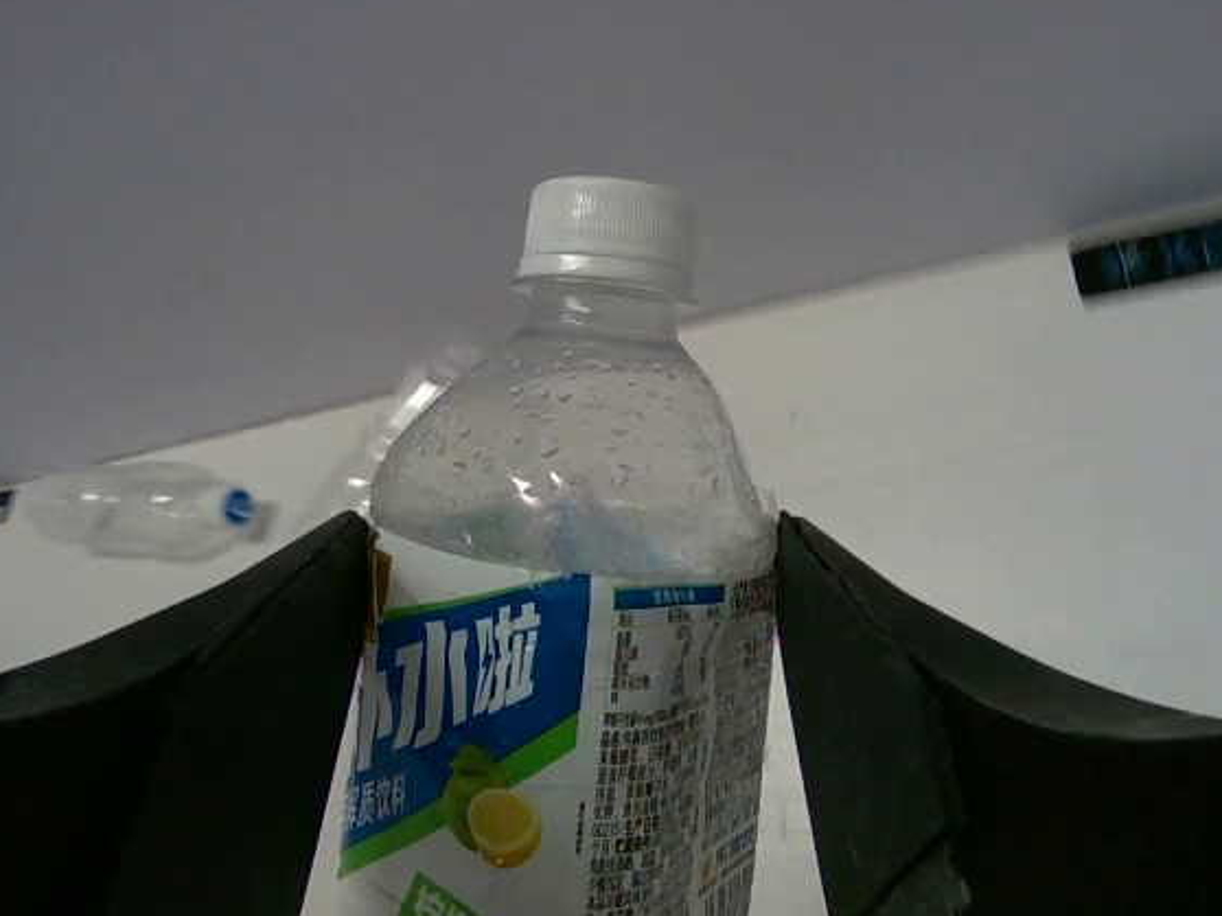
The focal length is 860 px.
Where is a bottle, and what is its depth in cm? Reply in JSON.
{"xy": [555, 781], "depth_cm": 11.1}
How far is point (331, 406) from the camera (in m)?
0.61
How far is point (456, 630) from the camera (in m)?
0.11
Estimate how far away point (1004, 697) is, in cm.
7.4
